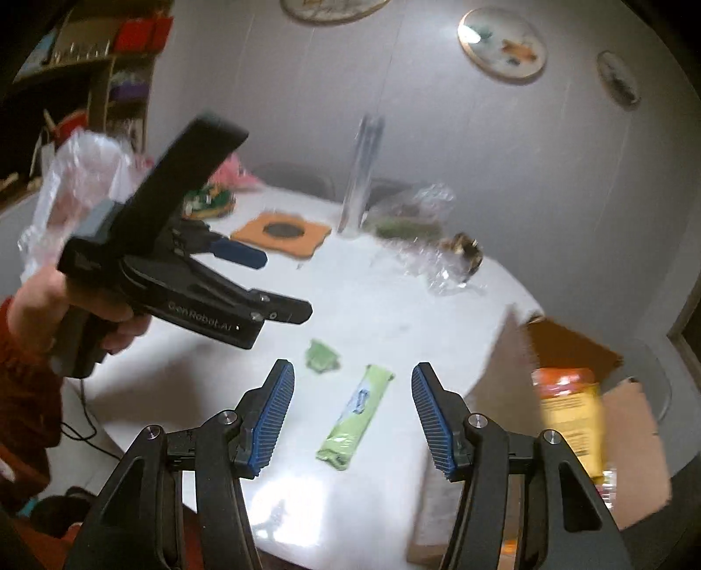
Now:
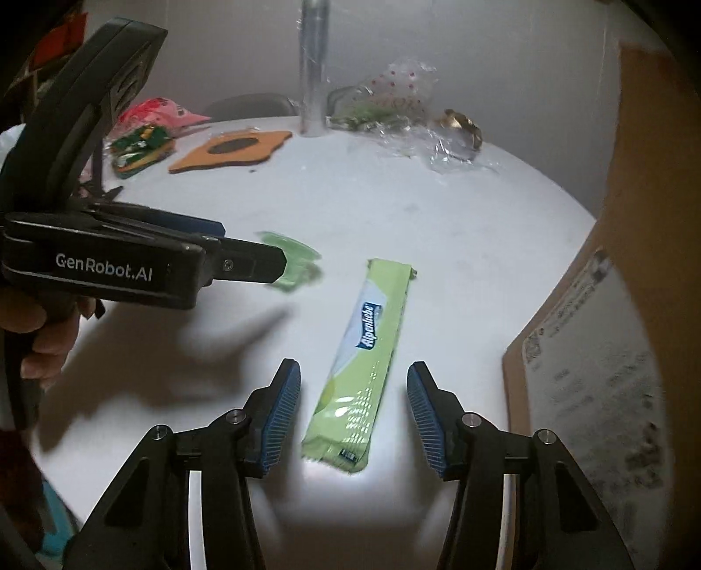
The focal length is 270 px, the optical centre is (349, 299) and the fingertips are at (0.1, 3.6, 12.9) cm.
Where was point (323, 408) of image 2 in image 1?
[332, 437]
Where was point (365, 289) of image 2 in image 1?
[363, 382]
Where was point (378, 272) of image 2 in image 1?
[372, 373]
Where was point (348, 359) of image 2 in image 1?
[347, 417]
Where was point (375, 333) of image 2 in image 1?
[364, 406]
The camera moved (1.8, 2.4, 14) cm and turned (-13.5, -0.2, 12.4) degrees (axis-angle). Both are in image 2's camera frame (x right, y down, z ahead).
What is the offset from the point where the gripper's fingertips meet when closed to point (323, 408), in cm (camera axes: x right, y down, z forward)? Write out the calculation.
Match in image 1: (332, 437)
Lens distortion: too large to triangulate
Depth: about 11.6 cm
Right of the camera: about -1.2 cm
Down from the camera: about 5.0 cm
Offset = (right, down, depth) - fingertips = (-1.2, 5.0, 11.6) - (0.1, 3.6, 12.9) = (-1.3, 1.4, -1.3) cm
If I closed now, would that point be between the fingertips? yes
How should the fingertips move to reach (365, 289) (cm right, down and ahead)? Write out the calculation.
Match in image 1: (363, 382)
Lens distortion: too large to triangulate
Depth: about 16.7 cm
Right of the camera = (x - centre x) * depth / focal length = (365 - 349) * 16.7 / 270 = 1.0 cm
Down from the camera = (y - centre y) * depth / focal length = (289 - 299) * 16.7 / 270 = -0.6 cm
Offset = (right, down, depth) - fingertips = (1.0, -0.6, 16.7) - (0.1, 3.6, 12.9) = (0.9, -4.2, 3.8) cm
If I closed now, would that point be between the fingertips? no
